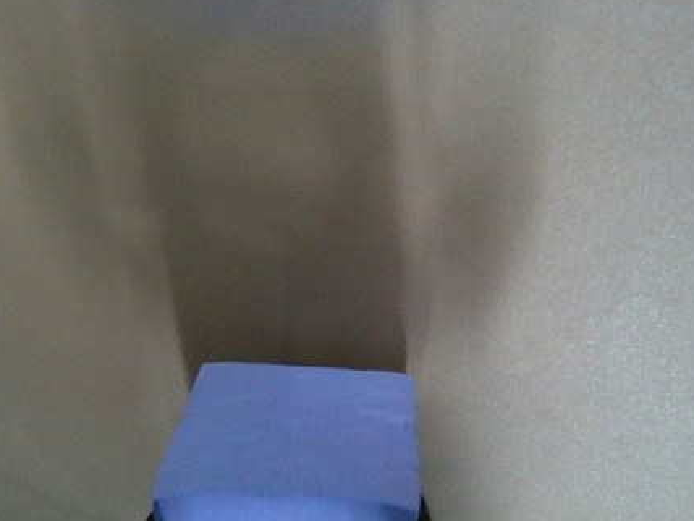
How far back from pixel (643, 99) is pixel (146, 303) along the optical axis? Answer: 1.9 inches
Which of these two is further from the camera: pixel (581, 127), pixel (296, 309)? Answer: Pixel (296, 309)
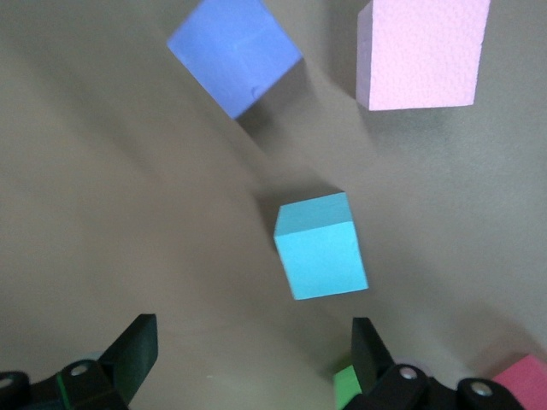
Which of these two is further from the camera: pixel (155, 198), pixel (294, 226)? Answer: Pixel (155, 198)
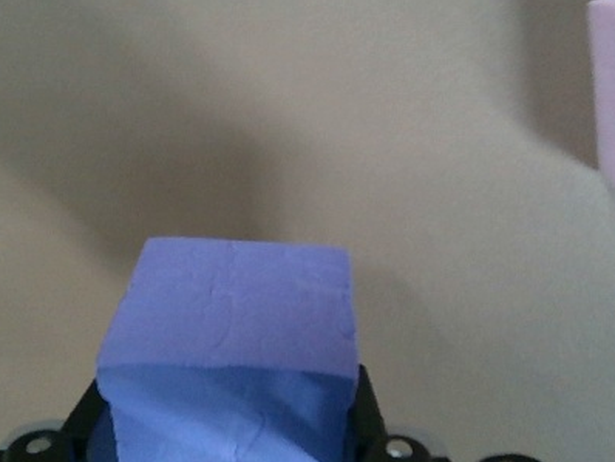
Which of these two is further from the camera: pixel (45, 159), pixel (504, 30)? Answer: Pixel (45, 159)
